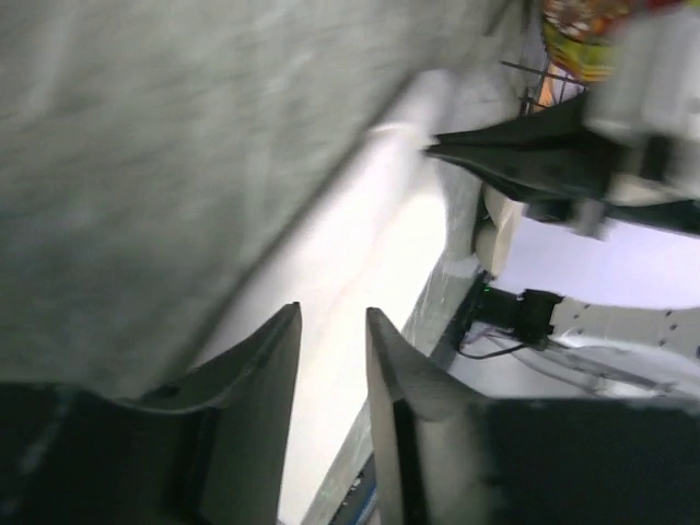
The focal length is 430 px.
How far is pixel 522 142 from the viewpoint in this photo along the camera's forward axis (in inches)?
9.53

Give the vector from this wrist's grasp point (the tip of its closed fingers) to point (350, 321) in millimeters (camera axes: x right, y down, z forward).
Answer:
(7, 16, 113)

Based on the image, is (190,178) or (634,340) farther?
(634,340)

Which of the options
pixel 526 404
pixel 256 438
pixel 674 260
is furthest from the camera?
pixel 674 260

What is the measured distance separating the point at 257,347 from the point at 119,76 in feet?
0.243

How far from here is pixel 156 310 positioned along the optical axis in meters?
0.135

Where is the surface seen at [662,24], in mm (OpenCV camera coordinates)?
(110, -84, 149)

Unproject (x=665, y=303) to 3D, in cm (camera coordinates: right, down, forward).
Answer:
(62.3, 7.5, 83.1)

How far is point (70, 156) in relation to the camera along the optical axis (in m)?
0.099

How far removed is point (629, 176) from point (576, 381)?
2.871 ft

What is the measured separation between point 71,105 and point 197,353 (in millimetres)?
93

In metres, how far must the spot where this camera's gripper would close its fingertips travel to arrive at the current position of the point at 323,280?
0.073

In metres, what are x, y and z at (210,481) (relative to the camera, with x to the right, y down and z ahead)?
(-0.020, 0.031, 0.060)

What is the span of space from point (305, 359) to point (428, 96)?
19.1 cm

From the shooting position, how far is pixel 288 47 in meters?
0.154

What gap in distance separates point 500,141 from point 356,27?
113 millimetres

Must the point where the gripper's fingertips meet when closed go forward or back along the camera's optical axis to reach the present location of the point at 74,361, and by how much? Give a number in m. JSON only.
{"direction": "back", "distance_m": 0.035}

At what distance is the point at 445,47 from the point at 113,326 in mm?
275

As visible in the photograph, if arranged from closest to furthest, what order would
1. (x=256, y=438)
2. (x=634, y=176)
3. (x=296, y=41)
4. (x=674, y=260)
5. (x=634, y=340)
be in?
(x=256, y=438)
(x=296, y=41)
(x=634, y=176)
(x=634, y=340)
(x=674, y=260)

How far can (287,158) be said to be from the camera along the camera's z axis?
172 millimetres

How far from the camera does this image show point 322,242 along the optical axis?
21.1 centimetres

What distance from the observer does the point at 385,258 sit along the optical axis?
28.9 centimetres

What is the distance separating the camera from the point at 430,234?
1.159 ft

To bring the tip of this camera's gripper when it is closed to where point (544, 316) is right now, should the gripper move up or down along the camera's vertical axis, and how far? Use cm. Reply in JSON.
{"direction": "down", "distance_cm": 5.8}

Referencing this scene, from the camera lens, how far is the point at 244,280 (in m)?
0.171

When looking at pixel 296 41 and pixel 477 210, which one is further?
pixel 477 210
